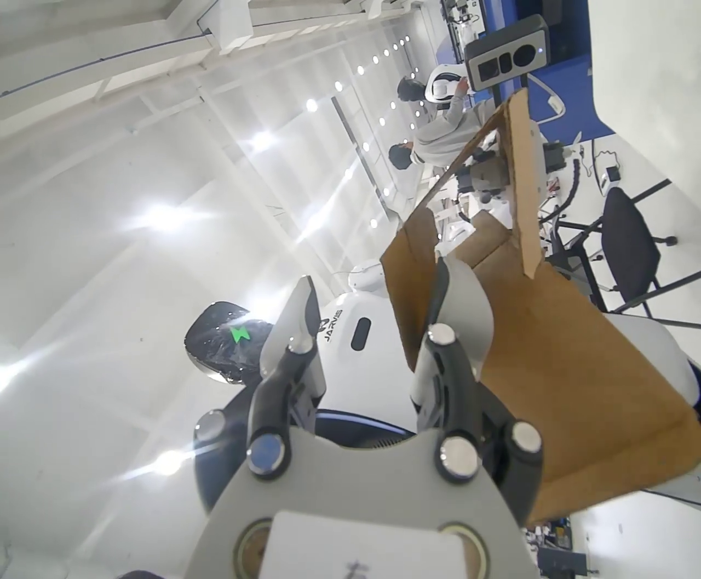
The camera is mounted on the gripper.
### What depth does the camera see the spot at (202, 80) at?
A. 7.8 m
B. 5.3 m
C. 2.5 m
D. 3.6 m
D

### What's the spatial distance between the spot at (126, 176) and the spot at (118, 460)?
A. 1.6 m
B. 4.9 m
C. 3.4 m
D. 2.3 m
C

### Is the spot at (233, 469) out past 0.03 m from the camera?
A. No
B. Yes
B

### I wonder if the spot at (381, 196) is further away from the camera than the spot at (125, 106).
A. No
B. Yes
B

